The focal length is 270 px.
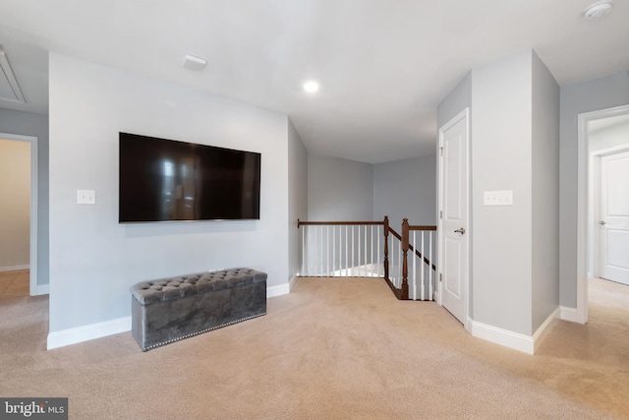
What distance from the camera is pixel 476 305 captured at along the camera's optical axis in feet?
7.89

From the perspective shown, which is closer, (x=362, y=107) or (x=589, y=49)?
(x=589, y=49)

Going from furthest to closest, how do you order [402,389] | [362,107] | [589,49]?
[362,107]
[589,49]
[402,389]

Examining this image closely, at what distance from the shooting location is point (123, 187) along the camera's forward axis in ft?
7.88

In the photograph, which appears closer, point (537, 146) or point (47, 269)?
point (537, 146)

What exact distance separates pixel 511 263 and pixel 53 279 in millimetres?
3747

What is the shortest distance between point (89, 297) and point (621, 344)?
4.48 m

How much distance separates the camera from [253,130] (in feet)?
10.9

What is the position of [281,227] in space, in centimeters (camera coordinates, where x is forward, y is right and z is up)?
(362, -44, -24)

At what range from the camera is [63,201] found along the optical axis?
2.23 metres

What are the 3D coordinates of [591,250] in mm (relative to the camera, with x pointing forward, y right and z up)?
(4309, 4412, -643)

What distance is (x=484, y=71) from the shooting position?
235 centimetres

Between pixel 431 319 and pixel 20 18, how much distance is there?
4.10m

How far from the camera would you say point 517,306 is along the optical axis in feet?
7.18

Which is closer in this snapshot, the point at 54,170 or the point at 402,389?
the point at 402,389

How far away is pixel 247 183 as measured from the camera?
127 inches

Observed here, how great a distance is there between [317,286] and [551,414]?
2830mm

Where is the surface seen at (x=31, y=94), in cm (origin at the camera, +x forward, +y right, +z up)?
(301, -315, 128)

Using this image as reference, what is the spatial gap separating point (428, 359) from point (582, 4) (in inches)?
100

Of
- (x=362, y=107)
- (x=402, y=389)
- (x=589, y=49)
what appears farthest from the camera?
(x=362, y=107)

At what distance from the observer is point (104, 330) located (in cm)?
238

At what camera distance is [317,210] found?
6.27 metres

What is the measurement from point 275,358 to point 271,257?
1598 millimetres
